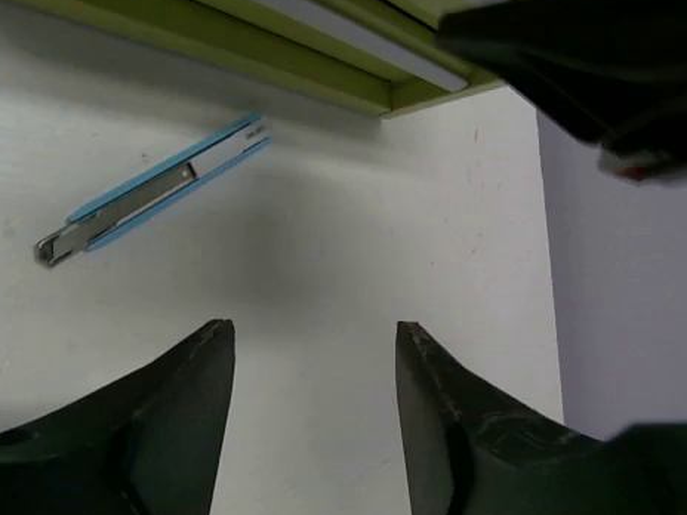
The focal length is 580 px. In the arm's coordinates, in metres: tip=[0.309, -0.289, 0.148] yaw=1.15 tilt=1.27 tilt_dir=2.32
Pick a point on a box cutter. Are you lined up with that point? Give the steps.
Box cutter: at (133, 202)
Spot straight below the gripper: (61, 346)
Offset right in the picture ≈ 0.022 m
Offset up in the picture ≈ 0.065 m
Picture right, in the arm's axes = (cos(yaw), sin(yaw)) = (cos(1.15), sin(1.15)) = (0.408, 0.913)
Picture up, in the arm's axes = (-sin(yaw), cos(yaw)) = (-0.913, 0.408)
Move = offset right × picture right + offset up × picture up = 0.022 × (0.408, 0.913) + 0.065 × (-0.913, 0.408) = (-0.050, 0.047) m
Goal = tip + move = (0.309, -0.289) + (-0.050, 0.047) = (0.259, -0.242) m
Length of the move = √((-0.050)² + 0.047²) = 0.069 m
Lined up (within 0.02 m)? 0.069 ≥ 0.02, so no
